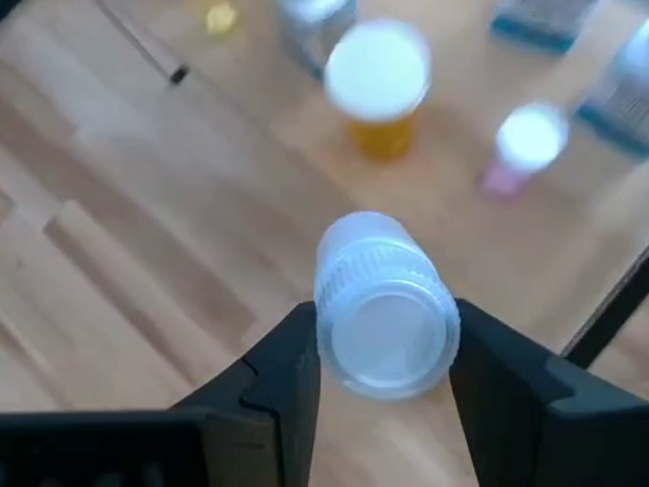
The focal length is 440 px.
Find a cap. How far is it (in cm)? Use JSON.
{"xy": [387, 313], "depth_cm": 8.8}
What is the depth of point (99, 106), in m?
0.450
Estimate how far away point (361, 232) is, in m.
0.129
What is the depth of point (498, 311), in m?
0.236
